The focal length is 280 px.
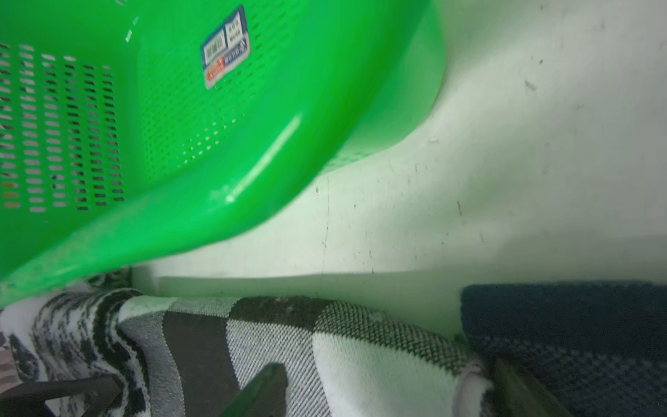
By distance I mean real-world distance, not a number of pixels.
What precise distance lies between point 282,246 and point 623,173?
15.6cm

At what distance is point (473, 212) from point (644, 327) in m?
0.057

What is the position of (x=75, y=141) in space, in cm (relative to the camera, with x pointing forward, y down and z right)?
(27.5, -5.6, -23.2)

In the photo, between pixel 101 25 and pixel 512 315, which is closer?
pixel 512 315

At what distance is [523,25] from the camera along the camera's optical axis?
3.87 inches

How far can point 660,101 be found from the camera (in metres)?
0.077

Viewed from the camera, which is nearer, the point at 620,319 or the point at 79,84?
the point at 620,319

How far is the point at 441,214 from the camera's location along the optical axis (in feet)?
0.384

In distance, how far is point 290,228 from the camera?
168mm

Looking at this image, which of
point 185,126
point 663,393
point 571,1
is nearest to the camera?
point 663,393

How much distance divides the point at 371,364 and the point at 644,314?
0.082 m

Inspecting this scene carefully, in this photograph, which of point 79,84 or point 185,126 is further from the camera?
point 79,84

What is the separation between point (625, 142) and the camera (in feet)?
0.269

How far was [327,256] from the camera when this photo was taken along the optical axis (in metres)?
0.153

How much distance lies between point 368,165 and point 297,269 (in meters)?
0.071

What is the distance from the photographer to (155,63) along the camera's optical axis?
0.266m

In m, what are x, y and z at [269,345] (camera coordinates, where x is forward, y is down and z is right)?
(0.137, 0.060, -0.029)

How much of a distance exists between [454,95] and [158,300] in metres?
0.216

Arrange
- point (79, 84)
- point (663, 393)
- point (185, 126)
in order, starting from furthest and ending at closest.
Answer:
point (79, 84)
point (185, 126)
point (663, 393)

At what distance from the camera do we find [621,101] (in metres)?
0.082

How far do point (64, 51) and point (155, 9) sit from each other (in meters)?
0.091

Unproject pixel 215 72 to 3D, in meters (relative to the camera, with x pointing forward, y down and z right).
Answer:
(0.211, -0.092, -0.084)

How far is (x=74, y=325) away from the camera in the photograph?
24.6 centimetres
